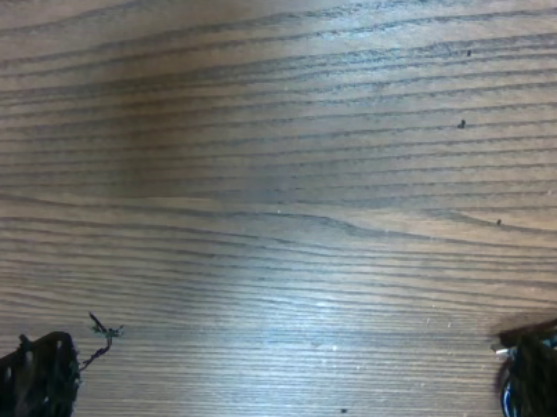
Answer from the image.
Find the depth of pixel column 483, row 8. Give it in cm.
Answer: 18.6 cm or so.
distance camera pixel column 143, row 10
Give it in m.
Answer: The camera is 0.187 m from pixel column 143, row 10.
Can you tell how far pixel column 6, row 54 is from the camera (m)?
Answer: Around 0.193 m.
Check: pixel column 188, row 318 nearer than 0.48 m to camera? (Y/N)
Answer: Y
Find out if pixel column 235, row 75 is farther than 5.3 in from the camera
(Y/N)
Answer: Y
